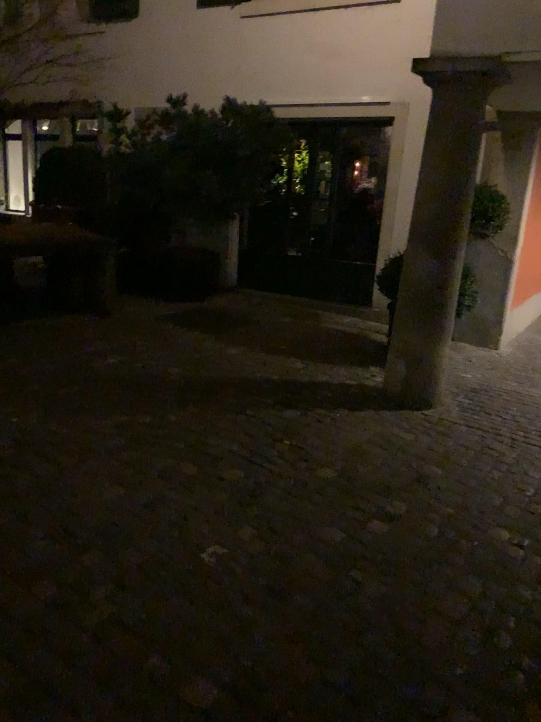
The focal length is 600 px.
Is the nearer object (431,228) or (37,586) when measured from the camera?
(37,586)

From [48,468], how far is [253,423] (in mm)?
1233

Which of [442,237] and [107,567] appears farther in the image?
[442,237]

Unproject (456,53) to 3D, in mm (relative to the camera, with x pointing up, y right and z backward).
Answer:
(1843, 1152, -3680)

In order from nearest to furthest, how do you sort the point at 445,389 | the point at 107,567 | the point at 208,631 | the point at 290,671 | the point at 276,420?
the point at 290,671 → the point at 208,631 → the point at 107,567 → the point at 276,420 → the point at 445,389

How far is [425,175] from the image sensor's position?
3854 mm

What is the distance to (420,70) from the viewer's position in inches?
145

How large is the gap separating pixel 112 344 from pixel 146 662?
3.29 m

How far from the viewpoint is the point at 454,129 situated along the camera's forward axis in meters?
3.67

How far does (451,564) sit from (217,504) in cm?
103

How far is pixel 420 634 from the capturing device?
6.70 feet

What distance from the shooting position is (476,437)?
12.3ft

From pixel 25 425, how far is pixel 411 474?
2.11 meters

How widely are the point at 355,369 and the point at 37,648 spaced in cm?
337

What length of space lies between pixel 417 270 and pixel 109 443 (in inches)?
88.7

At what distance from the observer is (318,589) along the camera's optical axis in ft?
7.26

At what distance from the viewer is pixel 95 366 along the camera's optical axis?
4.28 metres

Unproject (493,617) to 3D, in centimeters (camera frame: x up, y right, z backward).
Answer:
(-95, 80, -214)

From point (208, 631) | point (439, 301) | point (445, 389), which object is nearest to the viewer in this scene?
point (208, 631)

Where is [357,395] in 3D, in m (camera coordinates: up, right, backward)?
(-0.29, 0.62, -4.22)

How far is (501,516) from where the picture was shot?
2842mm

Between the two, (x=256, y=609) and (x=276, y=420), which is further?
(x=276, y=420)

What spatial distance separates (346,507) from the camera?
2803 mm
